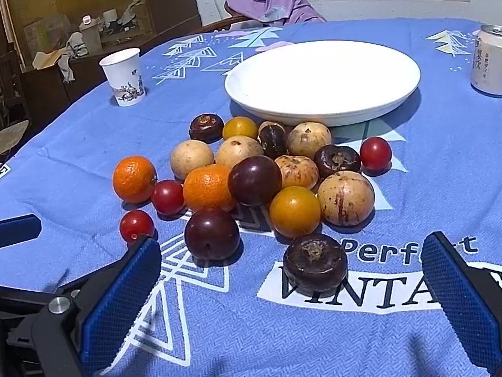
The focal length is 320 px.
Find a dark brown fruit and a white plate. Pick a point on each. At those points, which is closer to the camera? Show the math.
Dark brown fruit: at (316, 259), depth ~ 19.6 cm
White plate: at (324, 81), depth ~ 45.8 cm
Depths: 19.6 < 45.8
Closer to the camera: dark brown fruit
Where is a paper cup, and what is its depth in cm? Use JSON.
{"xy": [120, 67], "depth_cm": 45.8}
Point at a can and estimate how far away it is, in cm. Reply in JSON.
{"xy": [497, 50], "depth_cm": 35.3}
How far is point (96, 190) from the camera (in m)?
0.31
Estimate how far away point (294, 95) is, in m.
0.43
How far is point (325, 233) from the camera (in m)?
0.24
